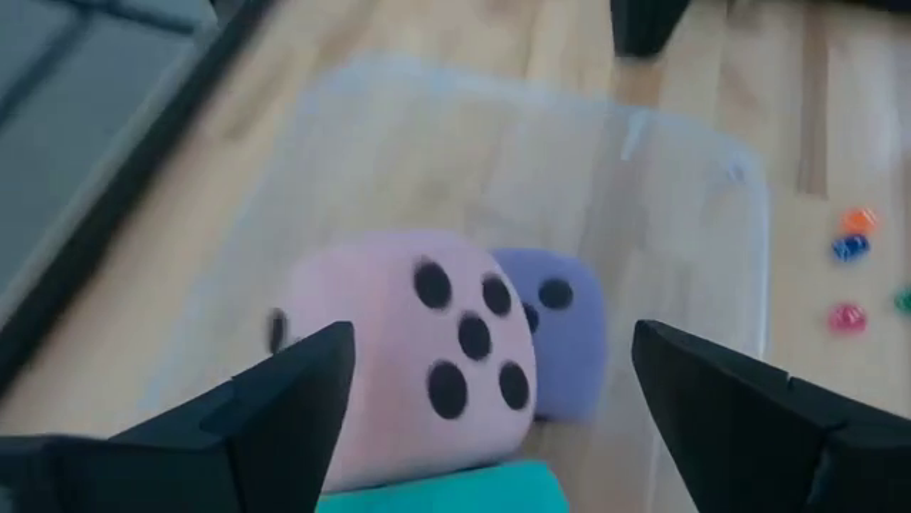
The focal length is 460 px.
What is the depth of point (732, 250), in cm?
32.2
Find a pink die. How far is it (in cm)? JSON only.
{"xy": [441, 401], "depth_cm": 13.5}
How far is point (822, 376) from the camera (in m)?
0.29
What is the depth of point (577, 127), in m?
0.37
